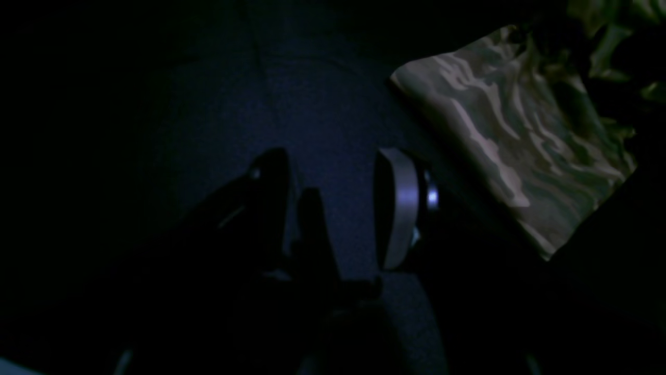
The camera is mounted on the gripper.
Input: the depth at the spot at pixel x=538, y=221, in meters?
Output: 0.24 meters
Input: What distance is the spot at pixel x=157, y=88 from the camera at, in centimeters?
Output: 28 centimeters
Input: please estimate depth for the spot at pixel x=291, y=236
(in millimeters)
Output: 233 millimeters
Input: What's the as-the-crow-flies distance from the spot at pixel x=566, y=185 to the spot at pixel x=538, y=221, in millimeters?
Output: 49 millimeters
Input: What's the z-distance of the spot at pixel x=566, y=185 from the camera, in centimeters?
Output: 26 centimeters
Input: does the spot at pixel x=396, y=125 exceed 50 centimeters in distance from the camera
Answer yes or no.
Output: no
